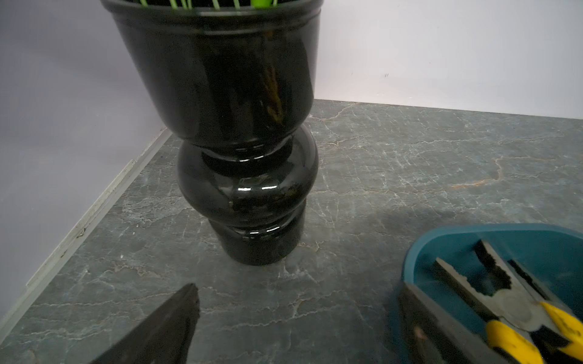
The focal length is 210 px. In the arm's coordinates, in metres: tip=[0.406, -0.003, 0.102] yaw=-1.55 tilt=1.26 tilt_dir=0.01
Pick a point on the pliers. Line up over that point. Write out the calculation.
Pliers: pixel (533, 328)
Going straight down, the gripper lands at: (292, 336)
Error right in the picture ≈ 0.136 m
Error up in the picture ≈ -0.006 m (measured parallel to the ground, though from here the point appears above the landing spot)
Picture right, in the arm's axes = (cos(yaw), sin(yaw)) = (cos(-1.55), sin(-1.55)) = (0.021, -1.000)
Picture up, in the arm's axes = (-sin(yaw), cos(yaw)) = (1.000, 0.021)
Move = error right × picture right + error up × picture up = 0.136 × (0.021, -1.000) + (-0.006) × (1.000, 0.021) = (-0.003, -0.136) m
Target = tip + move = (0.406, -0.003) + (-0.003, -0.136) = (0.403, -0.139) m
Length of the move = √((-0.003)² + (-0.136)²) = 0.136 m
Lined up to begin with (within 0.02 m)? 0.136 ≥ 0.02, so no
